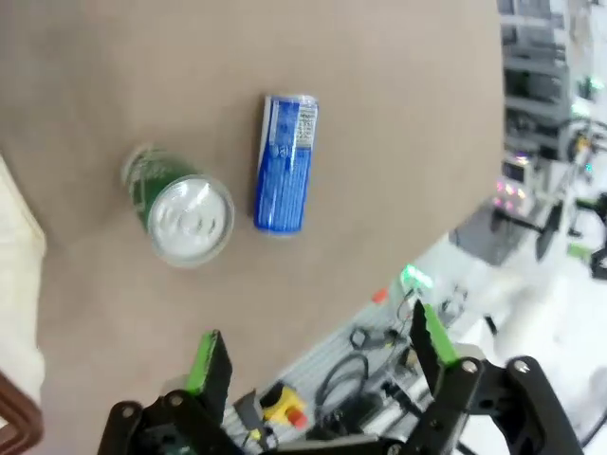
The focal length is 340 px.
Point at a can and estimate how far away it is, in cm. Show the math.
Pixel: (289, 116)
Edge pixels: (276, 234), (292, 96)
Size in the image = √((292 - 276)² + (234 - 96)²) = 139 px
Actual size ≈ 13.4 cm
Depth = focal length · actual size / size in the image = 340 · 13.4 / 139 = 32.8 cm
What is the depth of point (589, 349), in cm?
193.7
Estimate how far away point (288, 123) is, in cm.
30.1
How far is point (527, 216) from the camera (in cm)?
246.9
